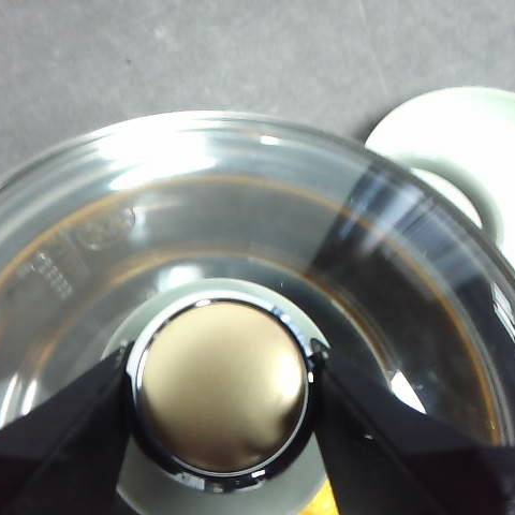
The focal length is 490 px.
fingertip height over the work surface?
roughly 17.5 centimeters
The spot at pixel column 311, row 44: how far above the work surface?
roughly 0.0 centimeters
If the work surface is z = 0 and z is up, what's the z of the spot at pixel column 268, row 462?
roughly 19.3 centimeters
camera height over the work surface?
roughly 30.8 centimeters
